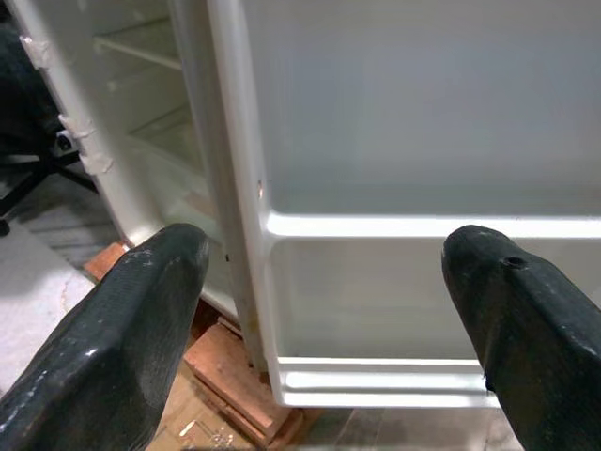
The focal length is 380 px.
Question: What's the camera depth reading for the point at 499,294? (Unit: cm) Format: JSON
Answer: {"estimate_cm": 7.6}

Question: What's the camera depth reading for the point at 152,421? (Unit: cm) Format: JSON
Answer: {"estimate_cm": 7.2}

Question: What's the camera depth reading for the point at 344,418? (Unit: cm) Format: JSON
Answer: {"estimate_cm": 81.5}

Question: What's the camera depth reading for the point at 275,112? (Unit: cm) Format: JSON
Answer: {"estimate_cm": 27.8}

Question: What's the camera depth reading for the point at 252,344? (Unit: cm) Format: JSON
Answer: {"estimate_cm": 59.0}

